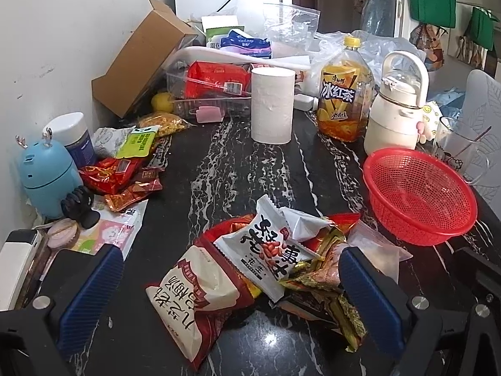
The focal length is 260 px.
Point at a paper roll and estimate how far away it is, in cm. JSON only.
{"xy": [273, 84], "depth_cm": 40.5}
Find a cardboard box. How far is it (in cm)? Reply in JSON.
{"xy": [162, 32], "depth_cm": 44.5}
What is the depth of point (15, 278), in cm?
19.5
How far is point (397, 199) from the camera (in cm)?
33.0
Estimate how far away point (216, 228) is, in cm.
27.3
